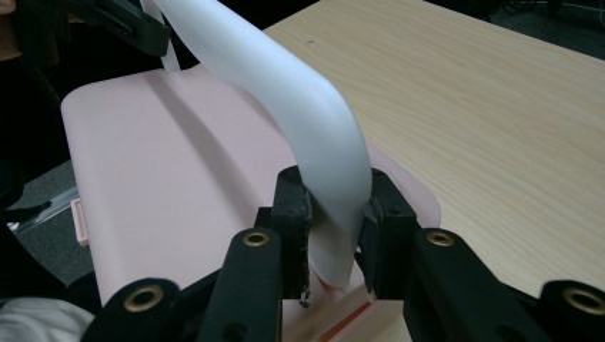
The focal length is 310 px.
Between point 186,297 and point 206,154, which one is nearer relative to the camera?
point 186,297

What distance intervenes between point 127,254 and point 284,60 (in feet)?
0.34

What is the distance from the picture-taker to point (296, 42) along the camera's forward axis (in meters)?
0.55

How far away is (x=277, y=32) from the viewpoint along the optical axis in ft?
1.90

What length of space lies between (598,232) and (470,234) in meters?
0.11

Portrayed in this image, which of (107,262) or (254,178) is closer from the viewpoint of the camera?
(107,262)

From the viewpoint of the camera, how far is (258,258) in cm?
6.3

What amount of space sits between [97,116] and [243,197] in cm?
13.3

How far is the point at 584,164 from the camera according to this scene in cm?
31.4

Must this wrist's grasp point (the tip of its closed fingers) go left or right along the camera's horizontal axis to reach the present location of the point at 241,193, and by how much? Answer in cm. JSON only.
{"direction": "left", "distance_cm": 4.0}

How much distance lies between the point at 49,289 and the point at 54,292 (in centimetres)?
1.0

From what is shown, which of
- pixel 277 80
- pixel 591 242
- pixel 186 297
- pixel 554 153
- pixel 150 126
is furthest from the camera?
pixel 554 153

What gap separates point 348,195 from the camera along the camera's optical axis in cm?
8.3

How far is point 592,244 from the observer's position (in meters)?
0.27

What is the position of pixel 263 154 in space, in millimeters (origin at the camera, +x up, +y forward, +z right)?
(10, 183, -22)

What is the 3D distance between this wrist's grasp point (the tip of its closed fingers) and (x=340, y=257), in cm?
2.4

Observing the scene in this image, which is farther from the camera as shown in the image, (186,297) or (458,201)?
(458,201)

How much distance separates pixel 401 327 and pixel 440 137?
0.717ft

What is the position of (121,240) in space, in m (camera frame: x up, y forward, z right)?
(-0.031, 0.137, -0.080)

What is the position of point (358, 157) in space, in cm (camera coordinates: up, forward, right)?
(0.4, 8.1, 1.5)

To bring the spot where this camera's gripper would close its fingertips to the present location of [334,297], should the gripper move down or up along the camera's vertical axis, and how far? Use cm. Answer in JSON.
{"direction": "down", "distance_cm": 3.6}

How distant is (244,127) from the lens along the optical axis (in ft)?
0.66

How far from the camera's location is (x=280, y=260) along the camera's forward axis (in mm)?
64

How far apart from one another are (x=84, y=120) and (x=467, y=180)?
34.7cm

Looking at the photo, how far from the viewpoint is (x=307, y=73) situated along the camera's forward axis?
0.08 m

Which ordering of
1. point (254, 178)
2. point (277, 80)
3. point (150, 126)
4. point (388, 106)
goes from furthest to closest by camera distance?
point (388, 106), point (150, 126), point (254, 178), point (277, 80)

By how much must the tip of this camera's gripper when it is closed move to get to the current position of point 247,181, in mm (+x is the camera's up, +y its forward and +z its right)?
(3, 55, -38)
